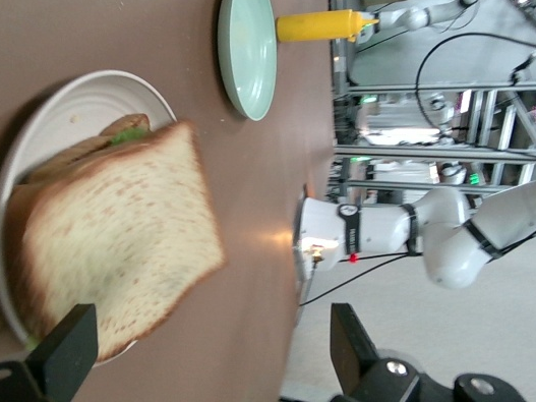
Question: Can you estimate how wide the slice at x=116, y=234 actually is in millimetres? Tell me briefly.
Answer: Close to 139 millimetres.

Question: What is the direct line distance between the slice at x=116, y=234 and the blue plate at x=247, y=22 in millimetres? Answer in a sentence.
Answer: My estimate is 419 millimetres.

Question: distance camera the blue plate
Give it in millimetres. Answer in a sentence.
Answer: That's 563 millimetres.

